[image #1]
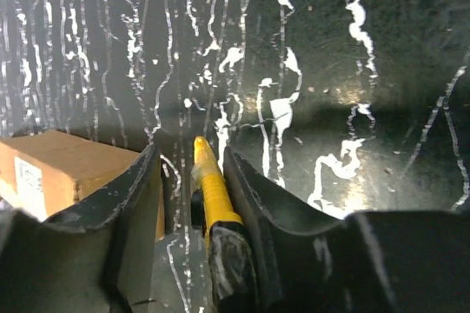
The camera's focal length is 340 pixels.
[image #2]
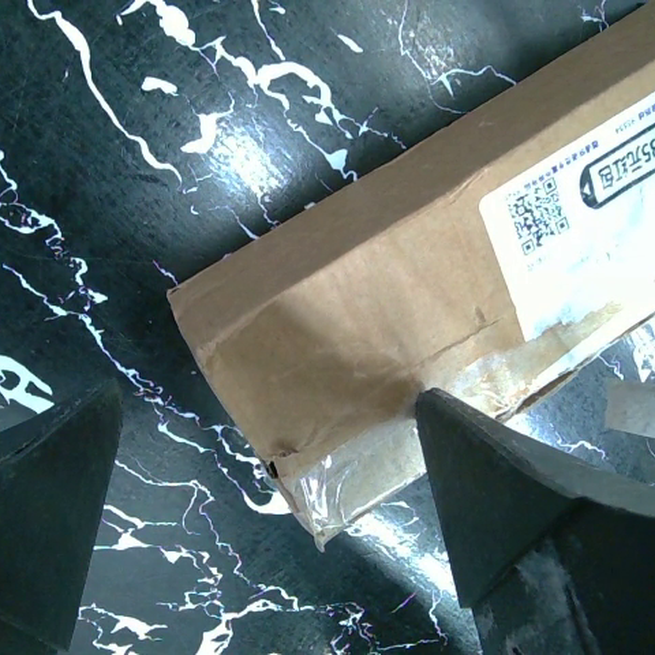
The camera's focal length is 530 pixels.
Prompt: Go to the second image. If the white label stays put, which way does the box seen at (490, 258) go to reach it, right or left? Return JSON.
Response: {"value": "right"}

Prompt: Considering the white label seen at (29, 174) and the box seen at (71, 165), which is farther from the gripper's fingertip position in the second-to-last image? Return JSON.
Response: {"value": "white label"}

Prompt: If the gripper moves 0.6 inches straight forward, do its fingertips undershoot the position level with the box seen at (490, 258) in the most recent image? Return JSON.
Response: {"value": true}

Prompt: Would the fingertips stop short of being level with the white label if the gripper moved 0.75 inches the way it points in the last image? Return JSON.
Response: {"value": true}

